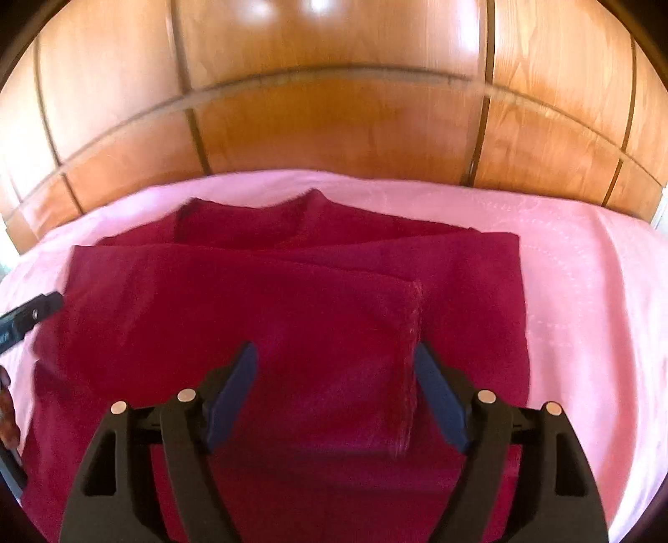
| lens-to-spot at pixel (310,233) distance | 18 cm. |
| farthest of the garment located at (272,318) and the spot at pixel (297,95) | The spot at pixel (297,95). |
| measured depth of the spot at pixel (320,103) | 23 cm. |
| distance from the spot at pixel (280,98) to the garment located at (272,318) | 24 cm. |
